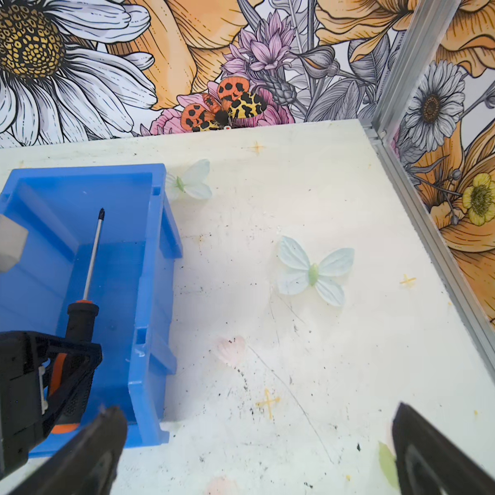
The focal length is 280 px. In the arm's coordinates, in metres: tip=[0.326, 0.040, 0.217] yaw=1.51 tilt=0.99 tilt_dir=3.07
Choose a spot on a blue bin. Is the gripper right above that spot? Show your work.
Blue bin: at (152, 240)
Going straight down, the gripper lands at: (251, 425)
Error right in the picture ~ -0.090 m
Error up in the picture ~ 0.134 m
Picture right, in the arm's axes = (cos(yaw), sin(yaw)) = (cos(1.51), sin(1.51)) = (0.061, 0.998)
Picture up, in the arm's axes = (-sin(yaw), cos(yaw)) = (-0.998, 0.061)
Move = error right * picture right + error up * picture up = -0.090 * (0.061, 0.998) + 0.134 * (-0.998, 0.061) = (-0.139, -0.082) m
Target = tip + move = (0.326, 0.040) + (-0.139, -0.082) = (0.187, -0.042) m
Length of the move = sqrt((-0.139)**2 + (-0.082)**2) = 0.161 m
Lined up (within 0.02 m)? 0.161 >= 0.02, so no
